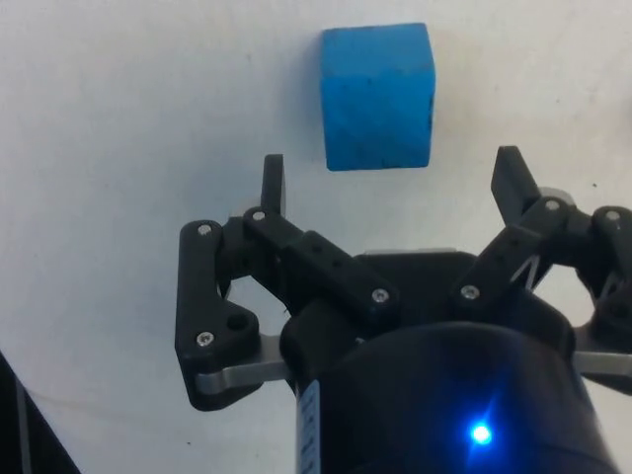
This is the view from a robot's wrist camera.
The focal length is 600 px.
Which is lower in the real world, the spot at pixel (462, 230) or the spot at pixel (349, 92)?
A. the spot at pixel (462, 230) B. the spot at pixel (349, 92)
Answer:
A.
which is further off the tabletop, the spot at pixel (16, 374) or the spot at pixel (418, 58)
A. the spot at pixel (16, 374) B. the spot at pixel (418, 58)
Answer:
B.
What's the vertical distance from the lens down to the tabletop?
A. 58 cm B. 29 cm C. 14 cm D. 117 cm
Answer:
B.
